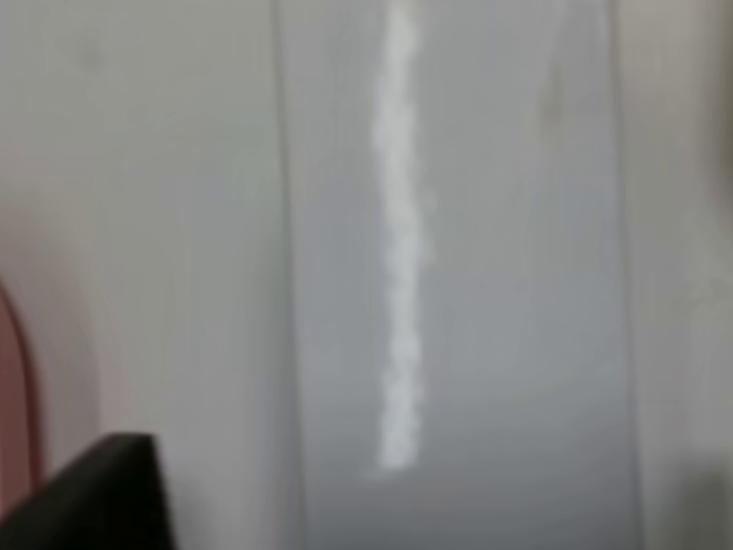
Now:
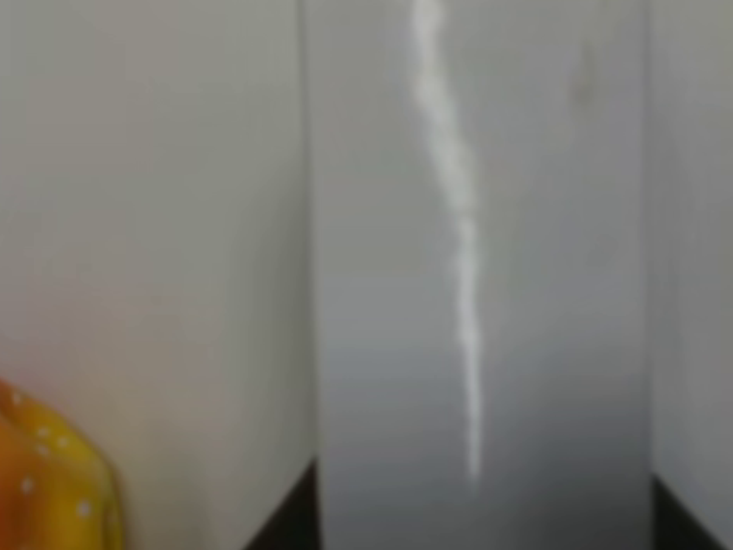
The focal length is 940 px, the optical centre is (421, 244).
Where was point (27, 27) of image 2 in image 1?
out of view
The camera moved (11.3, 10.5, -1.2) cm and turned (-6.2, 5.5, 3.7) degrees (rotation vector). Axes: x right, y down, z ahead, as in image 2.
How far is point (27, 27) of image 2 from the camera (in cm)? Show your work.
Match in image 1: out of view, so can't triangulate
Depth by eye: about 15.3 cm
